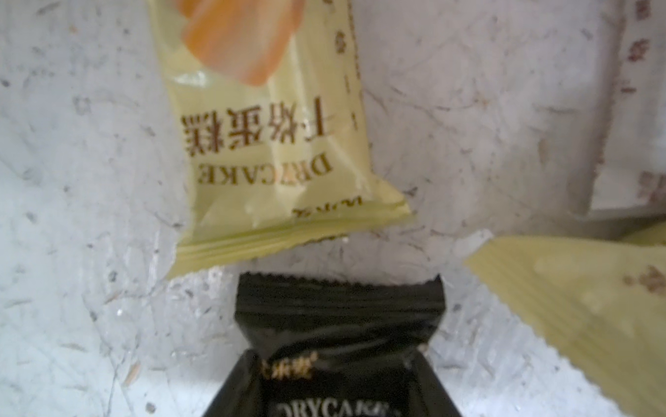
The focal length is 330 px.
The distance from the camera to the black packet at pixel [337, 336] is 8.2 cm.
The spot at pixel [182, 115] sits 6.0 cm from the camera.
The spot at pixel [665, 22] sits 6.3 cm from the camera.
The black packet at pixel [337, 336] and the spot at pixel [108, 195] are 6.6 cm apart.
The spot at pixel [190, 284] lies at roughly 9.2 cm from the camera.
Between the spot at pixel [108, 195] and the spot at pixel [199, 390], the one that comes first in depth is the spot at pixel [108, 195].
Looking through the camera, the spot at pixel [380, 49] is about 7.4 cm away.
